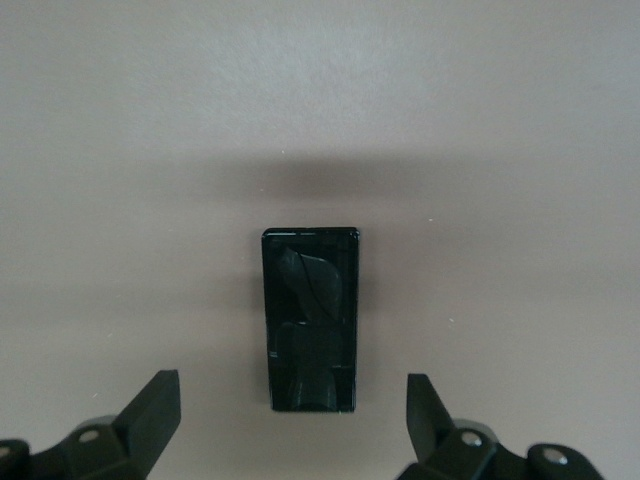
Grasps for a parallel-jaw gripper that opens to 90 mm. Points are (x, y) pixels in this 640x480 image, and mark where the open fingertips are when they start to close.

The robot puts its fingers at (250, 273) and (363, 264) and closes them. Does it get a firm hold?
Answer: No

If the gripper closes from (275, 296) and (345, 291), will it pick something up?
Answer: No

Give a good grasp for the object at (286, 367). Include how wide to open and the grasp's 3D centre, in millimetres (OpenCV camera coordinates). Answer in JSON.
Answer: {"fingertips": [[254, 322], [367, 322]], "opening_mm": 90, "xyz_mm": [-9, 64, 308]}

